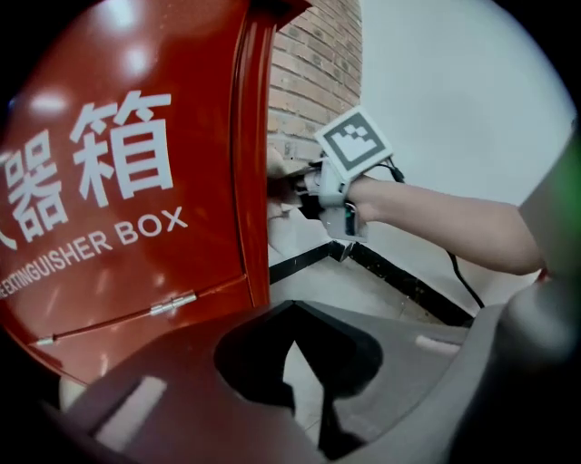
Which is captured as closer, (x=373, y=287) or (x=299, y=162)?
(x=299, y=162)

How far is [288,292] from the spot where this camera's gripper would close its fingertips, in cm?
36.8

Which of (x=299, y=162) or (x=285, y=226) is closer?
(x=285, y=226)

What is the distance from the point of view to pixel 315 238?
0.519 m

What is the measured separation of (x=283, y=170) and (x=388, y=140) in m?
0.478

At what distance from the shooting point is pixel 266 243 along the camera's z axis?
0.343 ft

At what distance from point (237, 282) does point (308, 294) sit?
396 millimetres

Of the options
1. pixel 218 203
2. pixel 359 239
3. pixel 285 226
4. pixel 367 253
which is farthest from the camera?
pixel 367 253

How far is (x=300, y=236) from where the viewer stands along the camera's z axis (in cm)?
46.3

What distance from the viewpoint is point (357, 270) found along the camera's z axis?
0.557 metres

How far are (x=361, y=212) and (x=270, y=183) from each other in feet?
0.458

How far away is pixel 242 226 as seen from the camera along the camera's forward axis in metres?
0.084

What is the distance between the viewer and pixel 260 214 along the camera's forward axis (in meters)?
0.089

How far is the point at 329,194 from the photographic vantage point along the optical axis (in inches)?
5.84

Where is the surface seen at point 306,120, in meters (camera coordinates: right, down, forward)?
(0.042, -0.329, 0.325)

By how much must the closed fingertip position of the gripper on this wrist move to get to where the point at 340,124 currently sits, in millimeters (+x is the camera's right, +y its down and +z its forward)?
(45, -172, 10)

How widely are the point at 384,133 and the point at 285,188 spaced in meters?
0.507

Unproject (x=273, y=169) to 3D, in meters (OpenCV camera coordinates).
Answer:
(-0.028, -0.099, 0.197)

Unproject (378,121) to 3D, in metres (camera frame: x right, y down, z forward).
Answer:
(0.329, -0.430, 0.382)

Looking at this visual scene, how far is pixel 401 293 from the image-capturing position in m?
0.445

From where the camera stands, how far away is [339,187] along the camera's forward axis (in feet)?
0.470

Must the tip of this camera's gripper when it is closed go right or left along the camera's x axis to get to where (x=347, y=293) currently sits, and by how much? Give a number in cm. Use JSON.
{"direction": "right", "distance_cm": 19.3}

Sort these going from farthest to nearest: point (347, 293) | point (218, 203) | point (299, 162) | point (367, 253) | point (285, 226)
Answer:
point (367, 253) > point (347, 293) > point (299, 162) > point (285, 226) > point (218, 203)

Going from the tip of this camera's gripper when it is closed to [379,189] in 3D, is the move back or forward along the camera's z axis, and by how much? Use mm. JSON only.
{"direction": "forward", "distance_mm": 34}

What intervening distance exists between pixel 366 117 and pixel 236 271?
195mm

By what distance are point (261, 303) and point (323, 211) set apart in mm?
143
